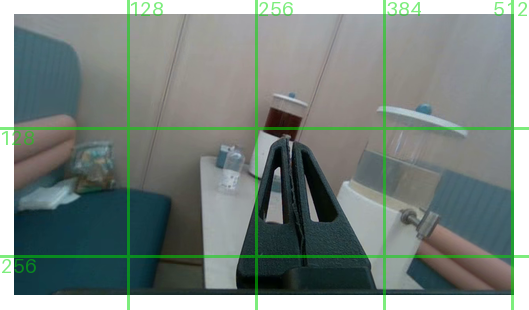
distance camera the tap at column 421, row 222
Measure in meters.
Approx. 0.50 metres
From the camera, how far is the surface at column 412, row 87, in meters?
Approx. 1.75 metres
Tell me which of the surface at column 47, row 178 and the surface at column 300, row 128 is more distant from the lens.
The surface at column 300, row 128
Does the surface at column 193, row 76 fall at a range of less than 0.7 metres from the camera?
No
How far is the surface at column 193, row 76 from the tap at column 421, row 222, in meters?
Approx. 1.24 metres
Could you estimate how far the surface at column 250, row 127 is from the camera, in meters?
Approx. 1.54 metres
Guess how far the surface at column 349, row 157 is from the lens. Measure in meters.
Approx. 1.79 metres
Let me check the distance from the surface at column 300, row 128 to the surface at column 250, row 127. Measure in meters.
Approx. 0.32 metres
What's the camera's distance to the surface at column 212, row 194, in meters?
Approx. 0.94 metres
